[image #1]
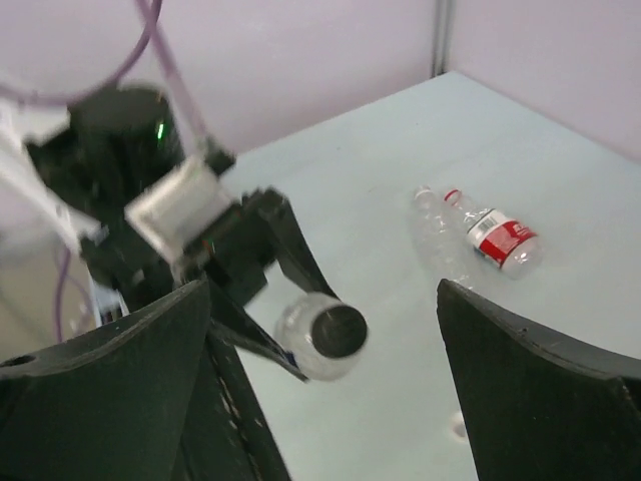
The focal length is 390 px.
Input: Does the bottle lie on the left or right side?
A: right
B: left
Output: A
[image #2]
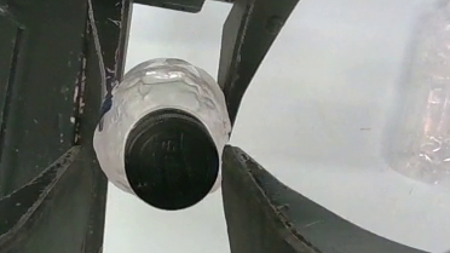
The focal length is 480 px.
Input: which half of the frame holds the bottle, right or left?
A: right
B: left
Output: A
